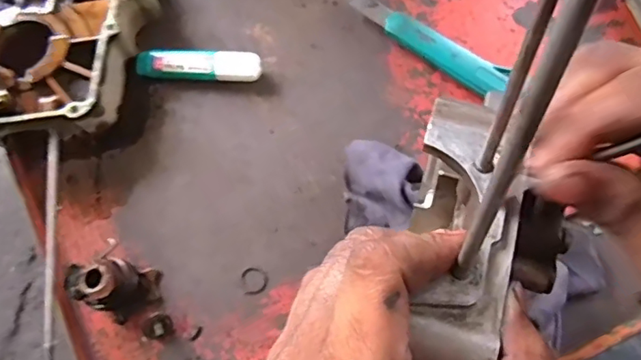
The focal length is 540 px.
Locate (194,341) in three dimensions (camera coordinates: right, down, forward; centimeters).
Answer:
(-9.6, 12.3, 43.4)

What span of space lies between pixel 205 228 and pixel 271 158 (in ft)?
0.255

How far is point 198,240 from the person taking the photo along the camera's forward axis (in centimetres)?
45.0

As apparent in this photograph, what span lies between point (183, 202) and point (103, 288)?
0.088 meters

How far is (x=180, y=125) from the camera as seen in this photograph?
47.2cm

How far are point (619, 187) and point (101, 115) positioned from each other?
0.393 metres

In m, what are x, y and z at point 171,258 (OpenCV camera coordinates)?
(-0.119, 0.061, 0.448)

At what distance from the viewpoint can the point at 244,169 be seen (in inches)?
17.93

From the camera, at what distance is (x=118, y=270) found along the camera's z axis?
0.427 m

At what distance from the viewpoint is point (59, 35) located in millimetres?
448

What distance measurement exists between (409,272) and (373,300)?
0.015 meters

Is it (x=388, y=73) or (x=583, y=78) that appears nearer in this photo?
(x=583, y=78)

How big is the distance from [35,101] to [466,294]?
391 millimetres

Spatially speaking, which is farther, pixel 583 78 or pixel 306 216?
pixel 306 216

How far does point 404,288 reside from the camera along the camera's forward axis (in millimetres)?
168

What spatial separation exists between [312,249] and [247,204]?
0.213 feet

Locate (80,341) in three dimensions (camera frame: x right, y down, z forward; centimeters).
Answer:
(-18.2, 12.2, 43.4)

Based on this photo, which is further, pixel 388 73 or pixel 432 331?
pixel 388 73

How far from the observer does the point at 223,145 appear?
46.3 centimetres

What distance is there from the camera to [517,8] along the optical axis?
1.562ft

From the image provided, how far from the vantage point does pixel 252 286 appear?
441mm
